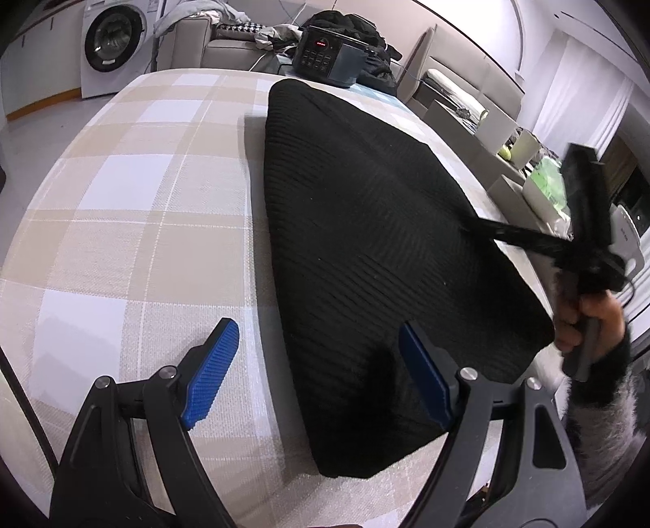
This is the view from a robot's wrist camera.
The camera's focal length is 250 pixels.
**Straight-line distance, the black appliance at pixel <325, 53> to the surface at <173, 197>, in cm? Answer in JSON.**
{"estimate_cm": 84}

**Give the pixel coordinates of the plaid tabletop. Answer in JSON.**
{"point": [134, 211]}

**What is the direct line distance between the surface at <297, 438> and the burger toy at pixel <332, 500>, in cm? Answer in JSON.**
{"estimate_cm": null}

